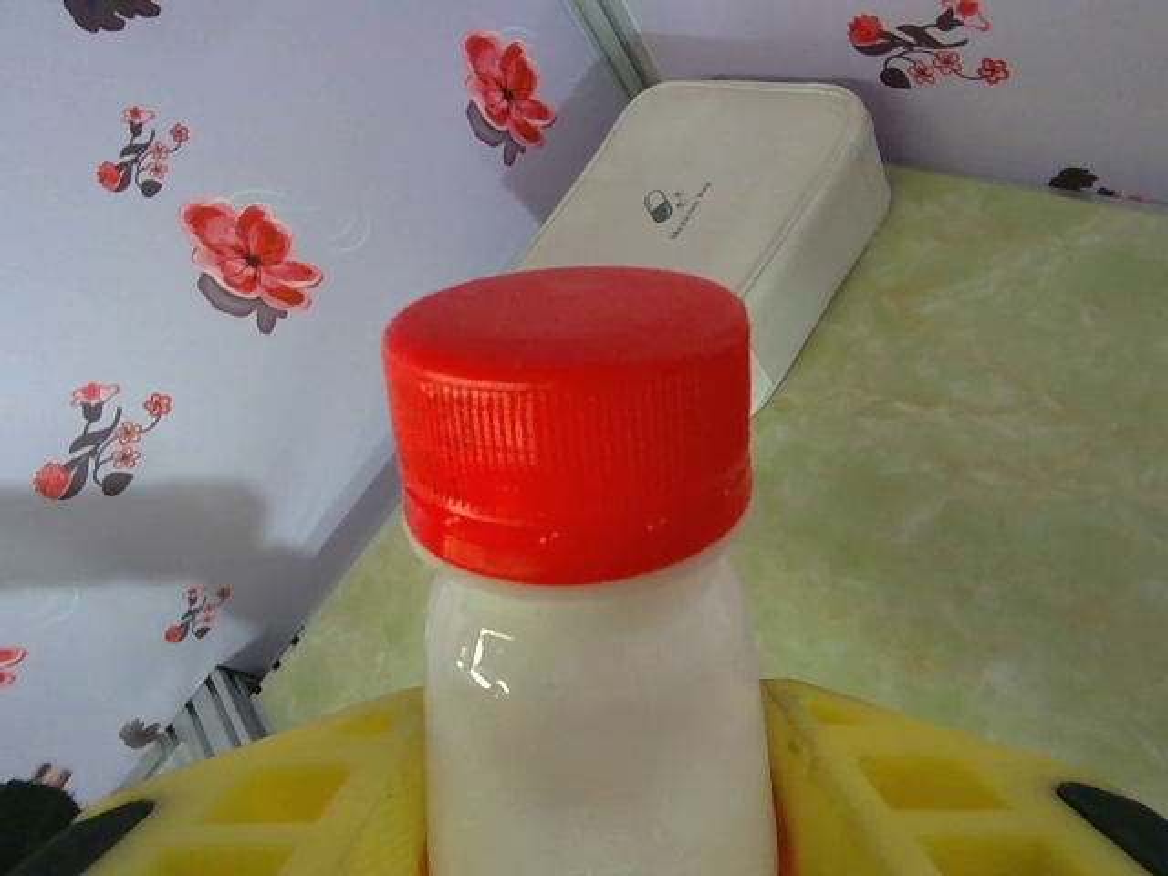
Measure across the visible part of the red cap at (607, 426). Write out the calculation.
Actual size ≈ 3.5 cm
Opposite edges: (393, 426), (749, 426)
Size in pixels = 749 - 393 = 356 px
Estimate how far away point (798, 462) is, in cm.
49.7
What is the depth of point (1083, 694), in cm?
35.9
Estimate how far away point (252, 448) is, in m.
0.645
